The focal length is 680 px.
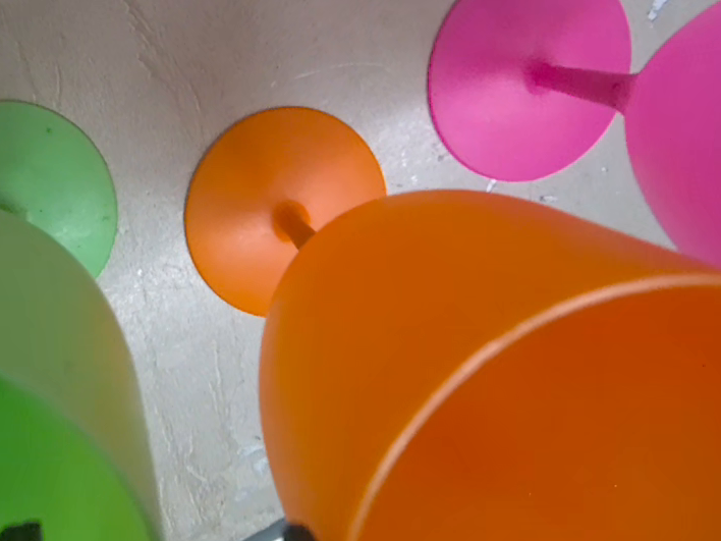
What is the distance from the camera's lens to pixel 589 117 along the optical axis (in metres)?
0.28

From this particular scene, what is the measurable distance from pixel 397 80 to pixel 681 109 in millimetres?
105

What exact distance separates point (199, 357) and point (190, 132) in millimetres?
82

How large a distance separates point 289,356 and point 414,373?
0.04 meters

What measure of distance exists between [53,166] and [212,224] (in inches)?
2.37

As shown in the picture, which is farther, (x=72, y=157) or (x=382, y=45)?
(x=382, y=45)

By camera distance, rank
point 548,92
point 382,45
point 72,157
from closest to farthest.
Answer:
1. point 72,157
2. point 382,45
3. point 548,92

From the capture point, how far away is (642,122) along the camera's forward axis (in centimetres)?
18.0

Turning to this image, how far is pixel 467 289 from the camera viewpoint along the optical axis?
0.350 feet

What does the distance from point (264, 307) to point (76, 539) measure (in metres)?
0.13

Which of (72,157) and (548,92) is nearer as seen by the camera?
(72,157)

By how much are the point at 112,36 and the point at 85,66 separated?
0.01 m

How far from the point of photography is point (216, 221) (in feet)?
0.80

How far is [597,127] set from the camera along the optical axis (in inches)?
11.21

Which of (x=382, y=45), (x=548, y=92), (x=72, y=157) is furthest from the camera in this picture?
(x=548, y=92)

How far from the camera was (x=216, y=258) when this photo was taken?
24.8cm

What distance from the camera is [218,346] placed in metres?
0.26

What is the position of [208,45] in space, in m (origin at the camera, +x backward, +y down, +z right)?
(-0.222, -0.071, -0.051)

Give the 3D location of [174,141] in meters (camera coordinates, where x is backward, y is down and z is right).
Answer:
(-0.229, -0.042, -0.065)

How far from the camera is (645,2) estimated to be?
27.5 centimetres

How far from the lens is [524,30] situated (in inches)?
10.27

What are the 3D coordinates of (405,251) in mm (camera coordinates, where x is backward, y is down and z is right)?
(-125, -4, 6)
